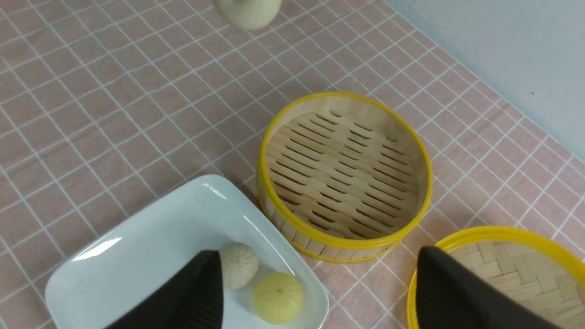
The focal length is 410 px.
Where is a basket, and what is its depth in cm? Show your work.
Position in the image: (344, 174)
Endpoints: (279, 113), (403, 237)
Span in the image = sqrt((403 - 279)^2 + (237 - 113)^2) = 175 px
Real span ≈ 22.4 cm
Distance = focal length * real span / span in the image = 410 * 22.4 / 175 = 52.5 cm
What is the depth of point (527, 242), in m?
0.52
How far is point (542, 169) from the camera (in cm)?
64.9
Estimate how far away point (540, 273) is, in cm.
50.4
